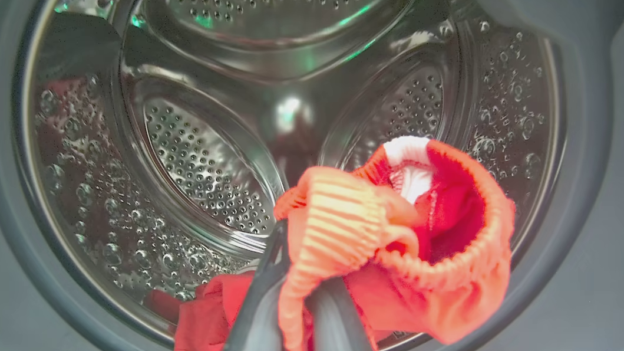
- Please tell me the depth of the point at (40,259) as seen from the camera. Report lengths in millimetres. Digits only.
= 138
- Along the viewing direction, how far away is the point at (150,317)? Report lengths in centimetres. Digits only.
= 20.0
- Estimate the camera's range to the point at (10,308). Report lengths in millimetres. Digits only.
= 115
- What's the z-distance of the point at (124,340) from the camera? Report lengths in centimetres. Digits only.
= 17.1
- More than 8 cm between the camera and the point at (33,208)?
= Yes.
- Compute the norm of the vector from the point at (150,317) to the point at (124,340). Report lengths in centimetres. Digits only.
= 2.9
